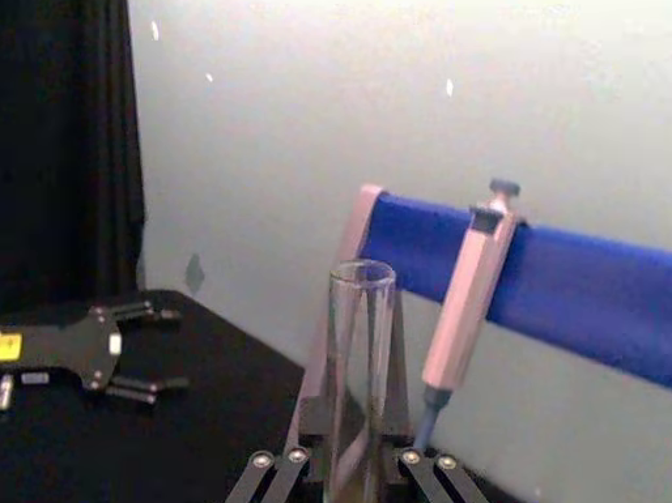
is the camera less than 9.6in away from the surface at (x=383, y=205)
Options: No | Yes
No
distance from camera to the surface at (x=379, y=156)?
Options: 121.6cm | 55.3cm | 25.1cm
55.3cm
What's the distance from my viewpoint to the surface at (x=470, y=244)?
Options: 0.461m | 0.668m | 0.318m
0.318m
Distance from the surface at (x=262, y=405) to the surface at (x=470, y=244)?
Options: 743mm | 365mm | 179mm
365mm
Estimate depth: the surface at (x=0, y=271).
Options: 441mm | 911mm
911mm
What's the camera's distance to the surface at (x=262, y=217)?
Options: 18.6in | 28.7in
28.7in
